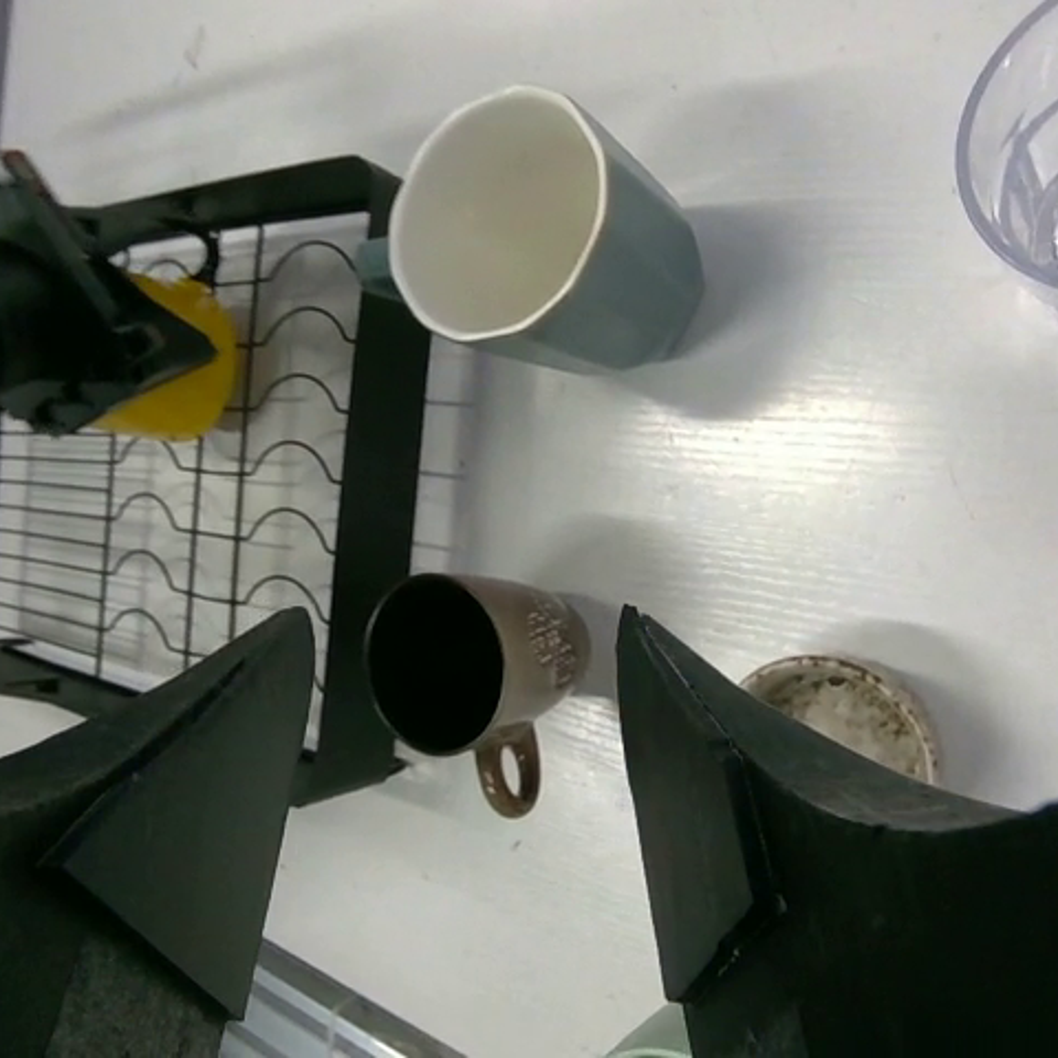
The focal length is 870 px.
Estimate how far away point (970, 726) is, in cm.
29.5
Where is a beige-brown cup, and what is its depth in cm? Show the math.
Pixel: (470, 655)
Opposite edges: (367, 643), (544, 711)
Apparent size = sqrt((544 - 367)^2 + (711 - 643)^2) = 190 px
Real size: about 7.3 cm
Distance from the camera = focal length * real size / apparent size = 870 * 7.3 / 190 = 33.4 cm
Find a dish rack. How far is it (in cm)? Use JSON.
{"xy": [93, 560], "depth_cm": 57.6}
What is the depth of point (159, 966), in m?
0.08
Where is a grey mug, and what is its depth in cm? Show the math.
Pixel: (534, 247)
Opposite edges: (413, 163), (687, 324)
Apparent size = sqrt((687 - 413)^2 + (324 - 163)^2) = 318 px
Real size: about 11.8 cm
Distance from the camera = focal length * real size / apparent size = 870 * 11.8 / 318 = 32.3 cm
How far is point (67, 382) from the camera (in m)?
0.36
